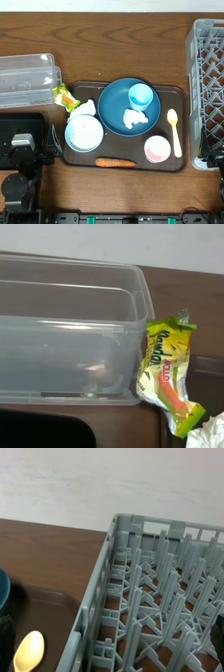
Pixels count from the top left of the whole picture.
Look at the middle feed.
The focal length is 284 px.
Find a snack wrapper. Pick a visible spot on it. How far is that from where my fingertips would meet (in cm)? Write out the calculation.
Where the fingertips would meet: pixel (117, 407), depth ≈ 9.5 cm
Snack wrapper: pixel (166, 372), depth ≈ 26.6 cm
Ahead = object depth - fingertip depth = 26.6 - 9.5 = 17.1 cm
Right of the fingertips ≈ 4.4 cm
Down from the fingertips ≈ 2.7 cm
Distance = sqrt(ahead^2 + right^2 + down^2) = sqrt(17.1^2 + 4.4^2 + 2.7^2) = 17.9 cm
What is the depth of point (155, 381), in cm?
26.4
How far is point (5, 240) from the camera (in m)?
0.613
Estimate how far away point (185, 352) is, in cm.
26.2
